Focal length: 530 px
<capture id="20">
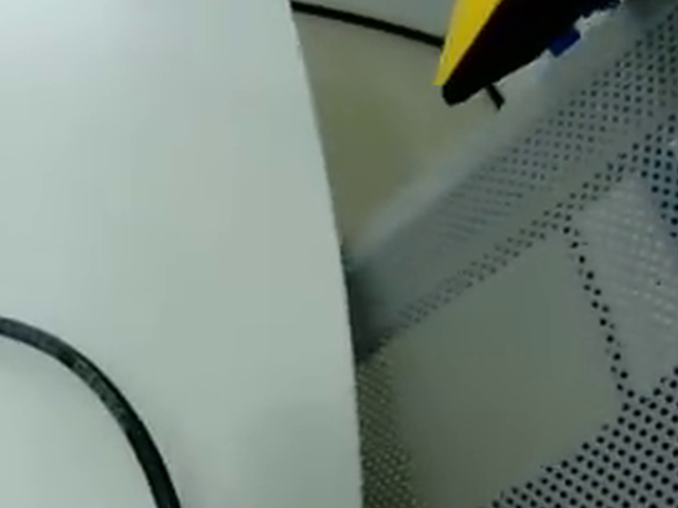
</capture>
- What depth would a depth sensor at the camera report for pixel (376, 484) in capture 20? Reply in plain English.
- It's roughly 181 mm from the lens.
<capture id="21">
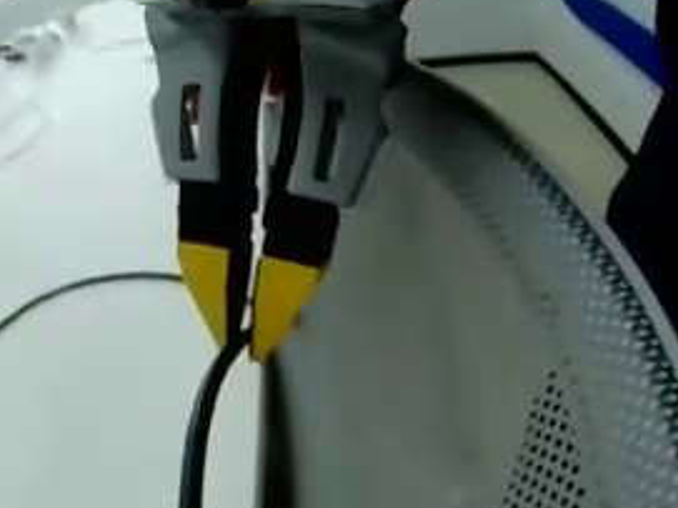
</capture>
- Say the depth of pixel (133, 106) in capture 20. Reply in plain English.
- Its depth is about 254 mm.
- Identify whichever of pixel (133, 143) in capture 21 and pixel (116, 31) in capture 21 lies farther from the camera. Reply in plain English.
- Pixel (116, 31) in capture 21 is the more distant one.
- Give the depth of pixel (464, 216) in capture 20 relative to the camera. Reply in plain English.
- 197 mm or so.
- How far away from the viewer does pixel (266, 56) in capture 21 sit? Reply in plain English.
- I'd estimate 175 mm.
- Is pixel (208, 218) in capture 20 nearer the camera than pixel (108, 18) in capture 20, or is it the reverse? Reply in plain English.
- Pixel (208, 218) in capture 20, by the look of it.
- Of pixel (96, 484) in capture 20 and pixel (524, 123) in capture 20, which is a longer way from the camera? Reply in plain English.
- My answer is pixel (524, 123) in capture 20.
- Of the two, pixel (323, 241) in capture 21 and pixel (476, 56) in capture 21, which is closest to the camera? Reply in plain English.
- That's pixel (323, 241) in capture 21.
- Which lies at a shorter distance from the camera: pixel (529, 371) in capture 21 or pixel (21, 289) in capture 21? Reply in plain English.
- Should be pixel (529, 371) in capture 21.
